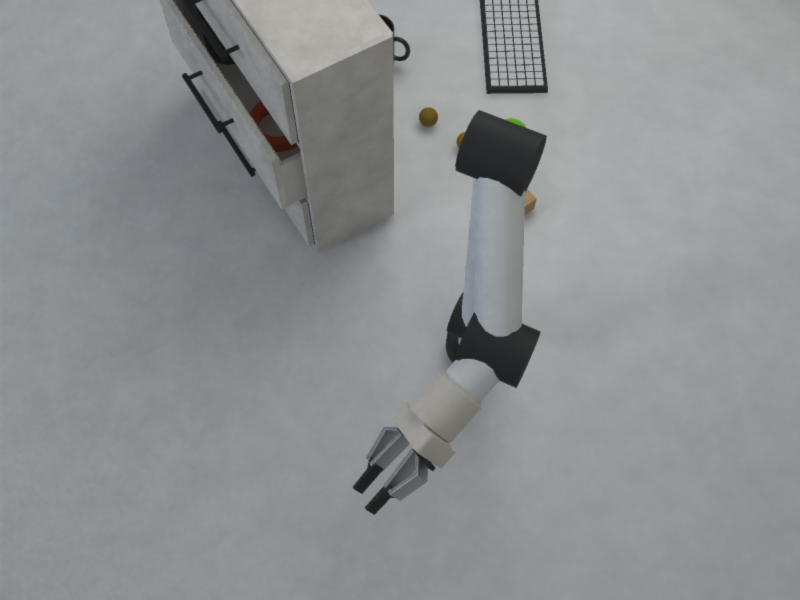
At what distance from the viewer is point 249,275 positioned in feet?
5.819

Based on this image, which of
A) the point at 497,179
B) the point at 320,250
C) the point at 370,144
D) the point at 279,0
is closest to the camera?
the point at 497,179

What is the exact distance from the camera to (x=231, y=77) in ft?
5.787

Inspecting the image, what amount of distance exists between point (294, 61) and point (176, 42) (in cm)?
50.3

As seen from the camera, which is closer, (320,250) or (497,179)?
(497,179)

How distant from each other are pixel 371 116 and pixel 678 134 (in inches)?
29.33

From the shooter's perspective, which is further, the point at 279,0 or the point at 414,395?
the point at 414,395

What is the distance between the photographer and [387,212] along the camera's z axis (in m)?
1.815

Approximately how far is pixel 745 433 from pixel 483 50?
0.969 m

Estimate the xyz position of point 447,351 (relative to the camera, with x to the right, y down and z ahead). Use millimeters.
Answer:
(86, 94, 1685)

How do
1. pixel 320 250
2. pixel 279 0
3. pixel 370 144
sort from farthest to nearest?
pixel 320 250 > pixel 370 144 > pixel 279 0

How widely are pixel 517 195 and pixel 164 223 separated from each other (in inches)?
37.18

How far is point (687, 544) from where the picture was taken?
1.547 metres

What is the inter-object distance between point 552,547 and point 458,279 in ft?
1.724

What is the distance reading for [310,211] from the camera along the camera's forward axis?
1.674 metres

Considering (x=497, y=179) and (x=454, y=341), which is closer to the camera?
(x=497, y=179)

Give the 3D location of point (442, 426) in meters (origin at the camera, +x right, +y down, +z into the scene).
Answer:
(0.053, 0.158, 1.158)

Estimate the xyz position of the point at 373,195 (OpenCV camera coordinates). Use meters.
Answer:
(-0.050, -0.196, 1.733)

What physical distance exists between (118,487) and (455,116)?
99.3cm

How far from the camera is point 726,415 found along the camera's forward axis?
164.9 cm

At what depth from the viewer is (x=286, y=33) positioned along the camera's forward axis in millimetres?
1390

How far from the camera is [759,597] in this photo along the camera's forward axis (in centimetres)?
150.9

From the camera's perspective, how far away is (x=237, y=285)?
5.787ft
